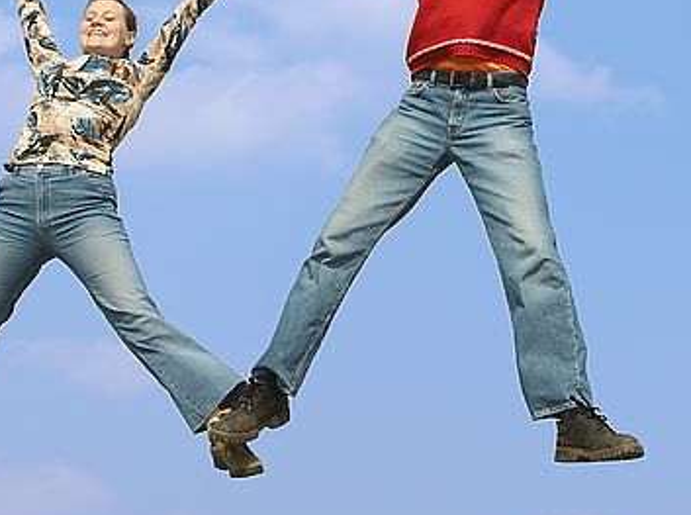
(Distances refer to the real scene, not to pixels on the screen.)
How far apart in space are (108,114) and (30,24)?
28.7 inches

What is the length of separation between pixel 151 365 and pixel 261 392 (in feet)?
2.11

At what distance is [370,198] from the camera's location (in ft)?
27.1

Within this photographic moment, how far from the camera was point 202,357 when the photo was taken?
852 centimetres

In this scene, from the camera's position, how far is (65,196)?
8.79 meters

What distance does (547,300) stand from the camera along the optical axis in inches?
318

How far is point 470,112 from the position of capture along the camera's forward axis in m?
8.22

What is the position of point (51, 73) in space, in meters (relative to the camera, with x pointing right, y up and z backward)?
(-1.39, 0.87, -9.08)

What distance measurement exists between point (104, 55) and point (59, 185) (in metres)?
0.74

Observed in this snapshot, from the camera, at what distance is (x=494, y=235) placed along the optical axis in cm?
819

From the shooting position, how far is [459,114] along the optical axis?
823cm

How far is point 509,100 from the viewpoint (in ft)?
27.0

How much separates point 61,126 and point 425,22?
1818 mm

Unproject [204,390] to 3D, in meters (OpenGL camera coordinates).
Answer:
(-0.62, -0.58, -8.46)

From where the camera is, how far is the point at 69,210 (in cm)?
879

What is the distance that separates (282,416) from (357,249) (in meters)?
0.78

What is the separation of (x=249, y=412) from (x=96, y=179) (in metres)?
1.43

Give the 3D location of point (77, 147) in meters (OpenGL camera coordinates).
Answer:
(-1.24, 0.51, -8.91)
